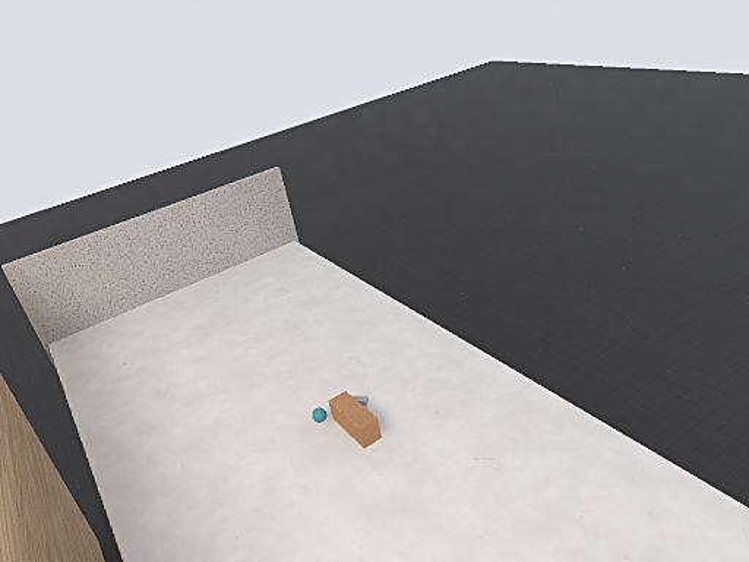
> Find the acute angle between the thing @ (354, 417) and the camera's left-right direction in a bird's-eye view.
56 degrees
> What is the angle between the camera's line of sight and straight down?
62 degrees
